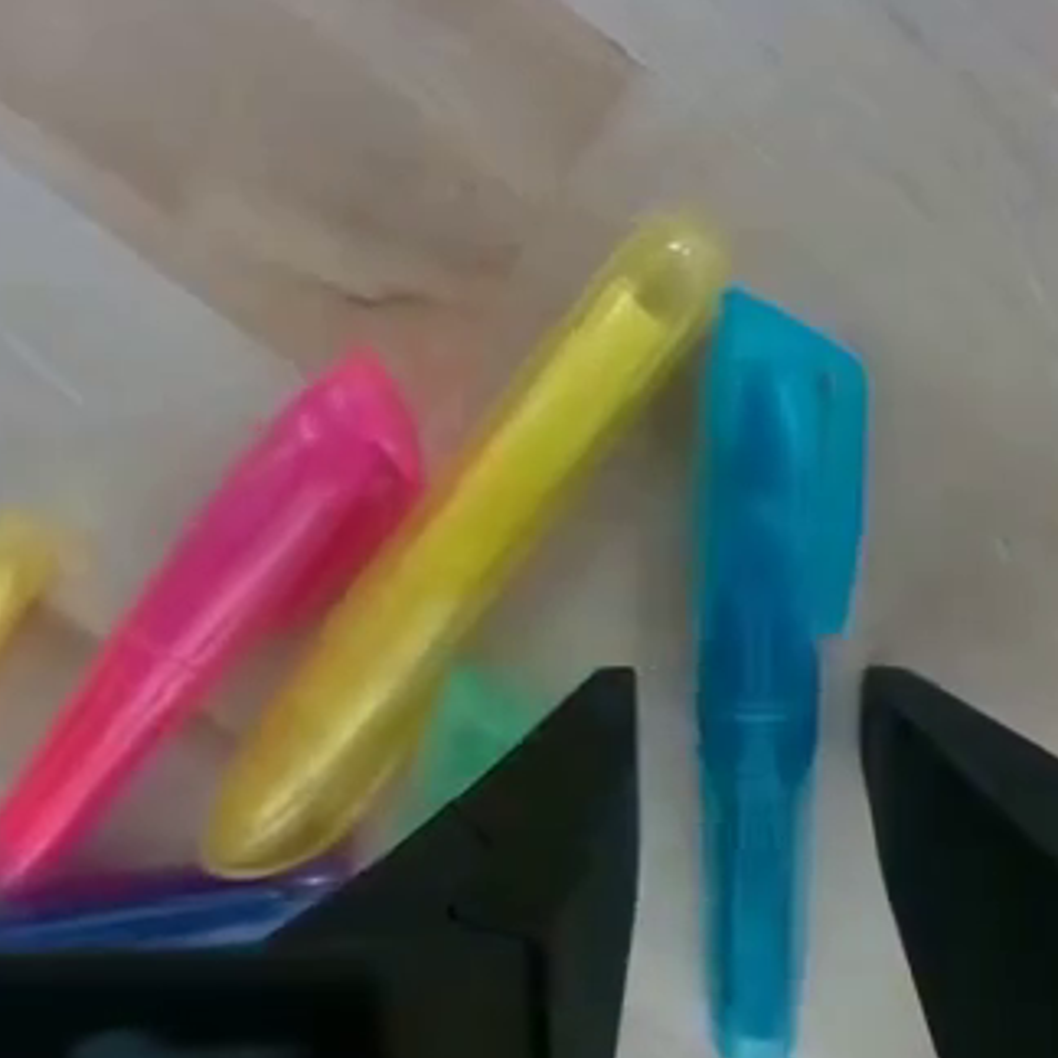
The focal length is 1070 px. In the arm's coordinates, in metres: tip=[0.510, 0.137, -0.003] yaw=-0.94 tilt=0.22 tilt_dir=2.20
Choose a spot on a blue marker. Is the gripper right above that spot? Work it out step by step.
Blue marker: at (762, 746)
Spot straight below the gripper: (777, 723)
Error right in the picture ≈ -0.001 m
Error up in the picture ≈ 0.001 m
Picture right, in the arm's axes = (cos(yaw), sin(yaw)) = (cos(-0.94), sin(-0.94)) = (0.590, -0.808)
Picture up, in the arm's axes = (-sin(yaw), cos(yaw)) = (0.808, 0.590)
Move = error right × picture right + error up × picture up = -0.001 × (0.590, -0.808) + 0.001 × (0.808, 0.590) = (0.000, 0.001) m
Target = tip + move = (0.510, 0.137) + (0.000, 0.001) = (0.510, 0.138) m
Length of the move = √(0.000² + 0.001²) = 0.001 m
Lined up (within 0.02 m)? 0.001 < 0.02, so yes
